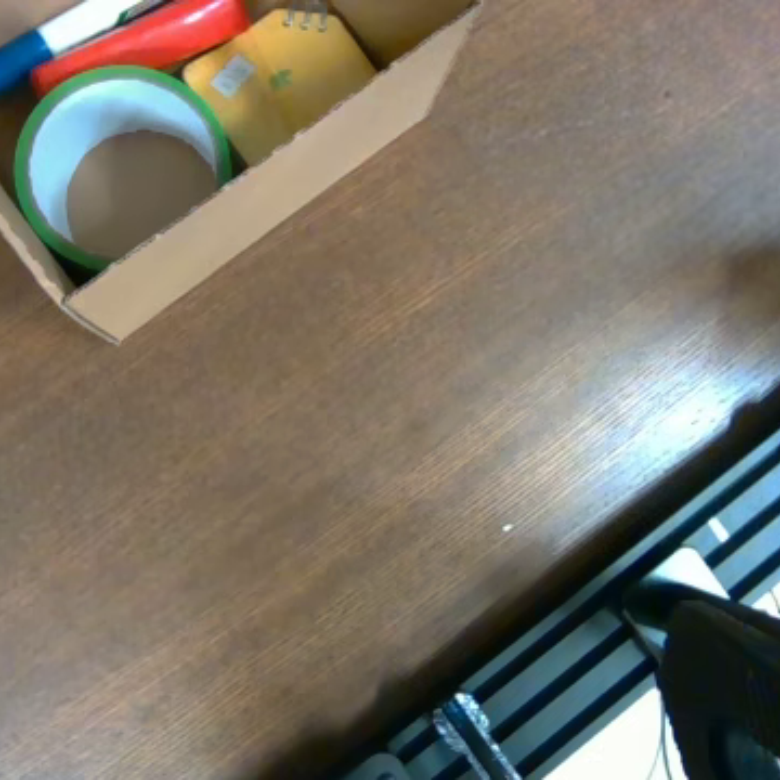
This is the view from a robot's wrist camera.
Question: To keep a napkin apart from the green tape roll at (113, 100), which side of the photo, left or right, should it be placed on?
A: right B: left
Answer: A

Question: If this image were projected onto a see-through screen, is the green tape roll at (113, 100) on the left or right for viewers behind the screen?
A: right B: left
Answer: A

